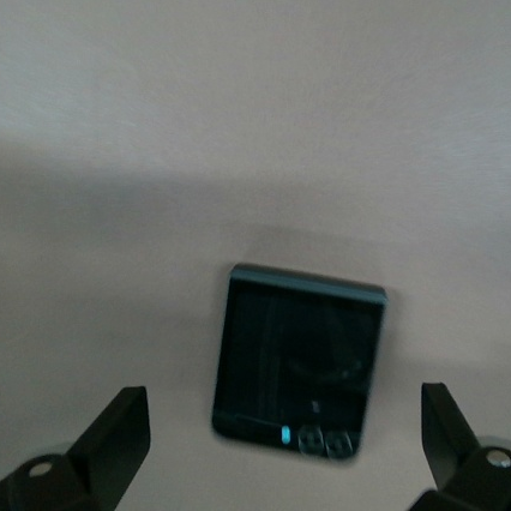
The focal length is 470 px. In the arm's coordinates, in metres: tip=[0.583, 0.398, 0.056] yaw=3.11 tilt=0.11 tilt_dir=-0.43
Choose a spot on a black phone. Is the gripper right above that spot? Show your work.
Black phone: pixel (301, 361)
Spot straight below the gripper: (299, 354)
Offset right in the image ~ 0.001 m
Offset up in the image ~ -0.003 m
Image right, in the arm's axes = (cos(yaw), sin(yaw)) = (cos(3.11), sin(3.11)) = (-1.000, 0.032)
Image up, in the arm's axes = (-sin(yaw), cos(yaw)) = (-0.032, -1.000)
Move = offset right * image right + offset up * image up = 0.001 * (-1.000, 0.032) + (-0.003) * (-0.032, -1.000) = (-0.001, 0.003) m
Target = tip + move = (0.583, 0.398) + (-0.001, 0.003) = (0.582, 0.401) m
Distance to move = sqrt((-0.001)**2 + 0.003**2) = 0.003 m
Lined up (within 0.02 m)? 0.003 < 0.02, so yes
